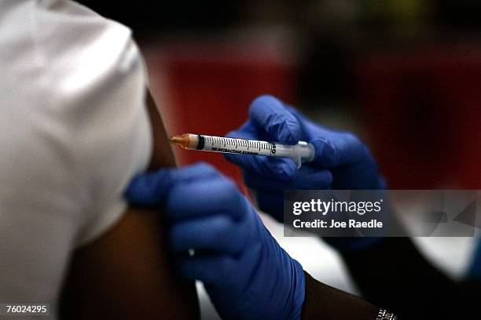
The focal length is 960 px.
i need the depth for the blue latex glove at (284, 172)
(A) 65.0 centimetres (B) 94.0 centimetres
A

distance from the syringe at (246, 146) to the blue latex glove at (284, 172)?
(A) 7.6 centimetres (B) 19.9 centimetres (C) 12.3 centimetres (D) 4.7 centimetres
D

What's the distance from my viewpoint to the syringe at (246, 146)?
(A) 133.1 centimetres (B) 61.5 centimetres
B

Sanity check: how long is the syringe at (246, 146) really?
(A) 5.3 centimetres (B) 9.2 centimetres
B

